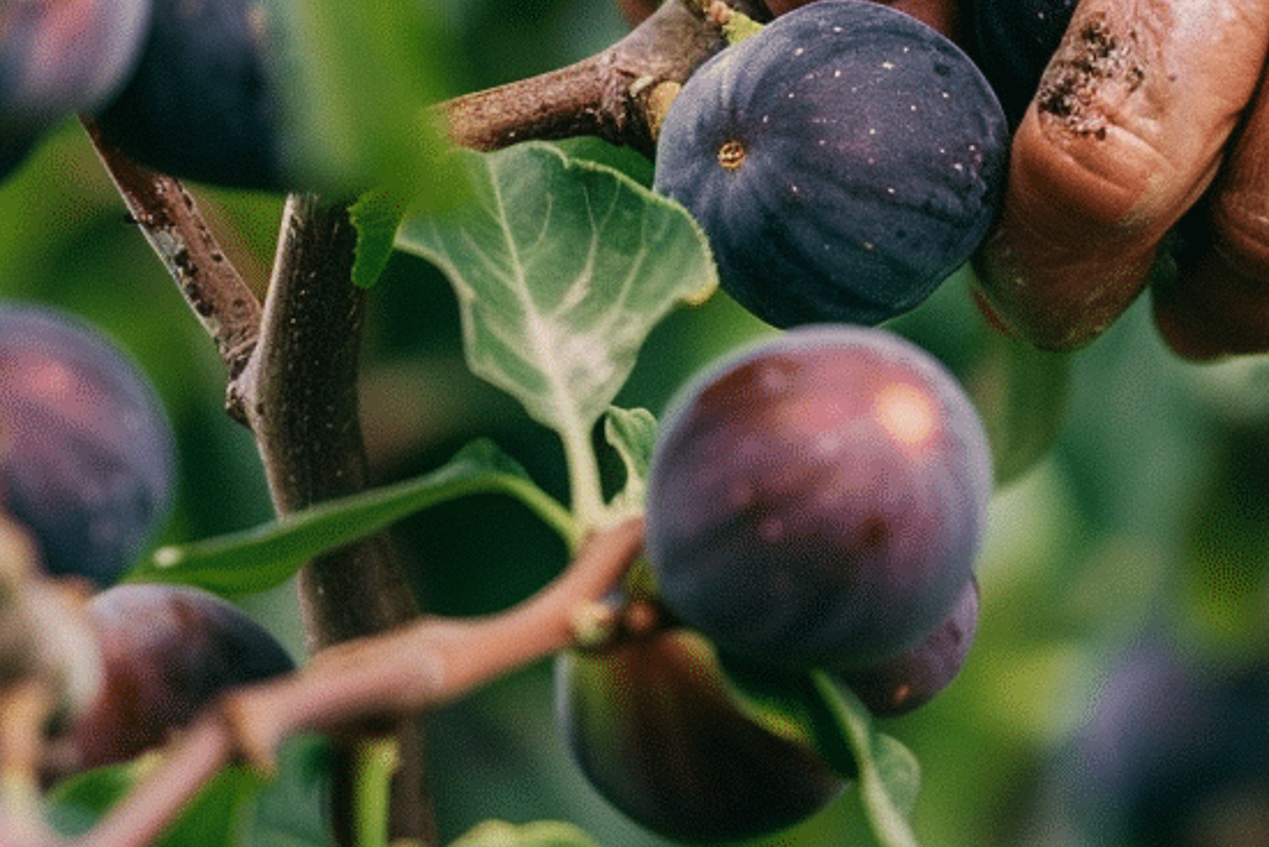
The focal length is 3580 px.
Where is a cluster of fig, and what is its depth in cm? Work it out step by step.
Position in the image: (785, 580)
Edges: (651, 829), (912, 345)
Size in pixels = √((912 − 651)² + (829 − 345)²) = 550 px
True size ≈ 7.3 cm
Depth = focal length × true size ÷ size in pixels = 3580 × 7.3 ÷ 550 = 47.5 cm
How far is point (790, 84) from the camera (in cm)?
56.5
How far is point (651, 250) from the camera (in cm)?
54.9
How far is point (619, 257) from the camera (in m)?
0.550
